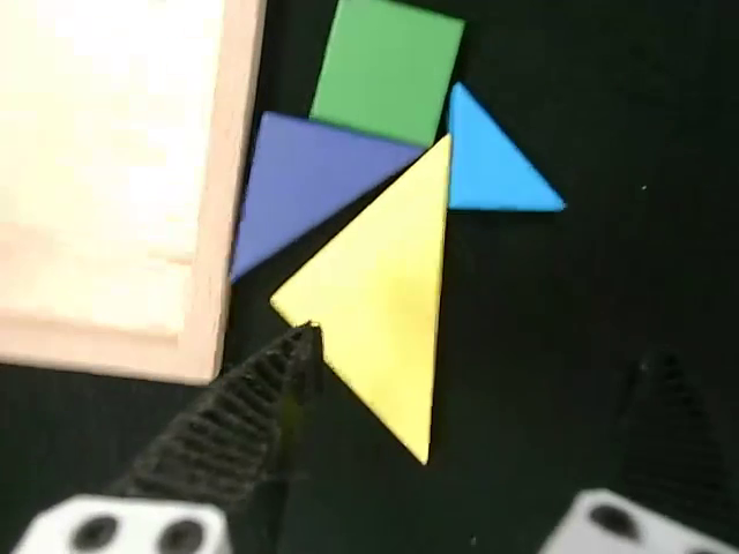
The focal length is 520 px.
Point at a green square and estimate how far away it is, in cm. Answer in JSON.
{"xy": [387, 69], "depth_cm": 14.7}
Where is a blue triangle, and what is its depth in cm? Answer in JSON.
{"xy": [491, 166], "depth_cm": 15.1}
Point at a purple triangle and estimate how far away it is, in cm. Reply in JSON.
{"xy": [306, 186], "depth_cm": 15.2}
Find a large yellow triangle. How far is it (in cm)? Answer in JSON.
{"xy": [382, 299], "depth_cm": 15.8}
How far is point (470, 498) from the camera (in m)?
0.170
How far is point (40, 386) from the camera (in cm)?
16.1
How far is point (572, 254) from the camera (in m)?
0.162
